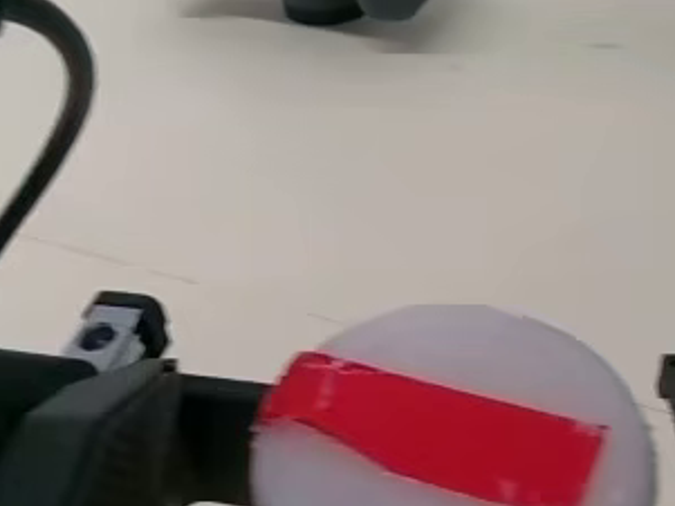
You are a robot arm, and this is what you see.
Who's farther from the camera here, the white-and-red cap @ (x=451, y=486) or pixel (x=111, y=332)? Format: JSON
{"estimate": "pixel (x=111, y=332)"}
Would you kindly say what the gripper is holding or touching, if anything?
It's unclear; possibly the rounded item at the bottom
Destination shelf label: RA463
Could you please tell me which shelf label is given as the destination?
RA463
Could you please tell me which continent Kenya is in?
Africa
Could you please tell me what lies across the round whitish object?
A red strip
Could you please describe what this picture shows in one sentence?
A close-up view over a pale surface shows a round whitish object with a strip of red across it, beside dark mechanical parts and a curved black cable.
